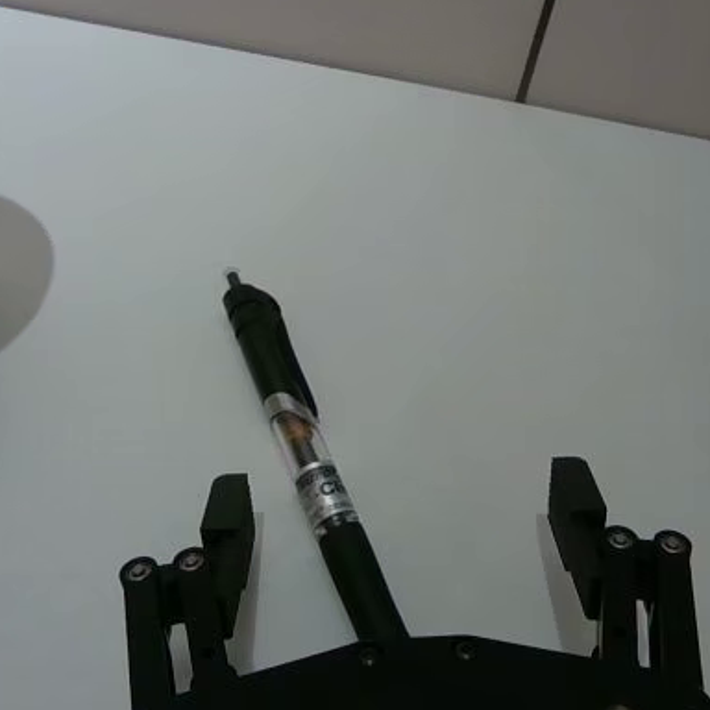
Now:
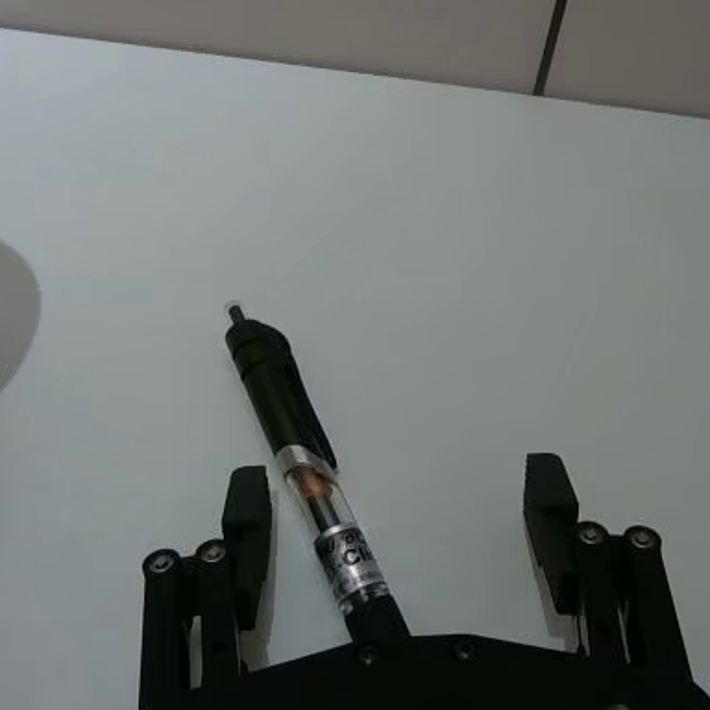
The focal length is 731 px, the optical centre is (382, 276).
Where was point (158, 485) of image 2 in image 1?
[159, 428]
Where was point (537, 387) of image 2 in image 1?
[507, 358]
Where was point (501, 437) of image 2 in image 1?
[473, 400]
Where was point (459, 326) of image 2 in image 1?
[438, 301]
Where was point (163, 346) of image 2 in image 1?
[165, 307]
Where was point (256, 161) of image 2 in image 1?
[254, 145]
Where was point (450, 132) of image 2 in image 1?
[436, 127]
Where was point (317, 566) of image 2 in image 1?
[303, 503]
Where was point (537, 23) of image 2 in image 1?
[520, 31]
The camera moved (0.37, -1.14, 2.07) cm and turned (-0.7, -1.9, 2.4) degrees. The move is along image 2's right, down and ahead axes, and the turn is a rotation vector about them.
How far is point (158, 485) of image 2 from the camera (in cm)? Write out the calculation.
In image 1: (159, 428)
Lens distortion: small
Without the rotation = (159, 428) rotated by (0.7, 1.9, -2.4) degrees = (192, 426)
Parallax in y = 426 − 485 = -59 px
Pixels from centre = 426 − 276 = 150 px
Depth = (focal length × move down − pixels from centre × move ahead) ÷ parallax = (731 × (-1.14) − 150 × 2.07) ÷ (-59) = (-833.34 − 310.5) ÷ (-59) = -1143.84 ÷ (-59) = 19.4 cm
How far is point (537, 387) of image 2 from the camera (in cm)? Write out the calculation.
In image 1: (507, 358)
Lens distortion: small
Without the rotation = (507, 358) rotated by (0.7, 1.9, -2.4) degrees = (535, 344)
Parallax in y = 344 − 387 = -43 px
Pixels from centre = 344 − 276 = 68 px
Depth = (focal length × move down − pixels from centre × move ahead) ÷ parallax = (731 × (-1.14) − 68 × 2.07) ÷ (-43) = (-833.34 − 140.76) ÷ (-43) = -974.1 ÷ (-43) = 22.7 cm
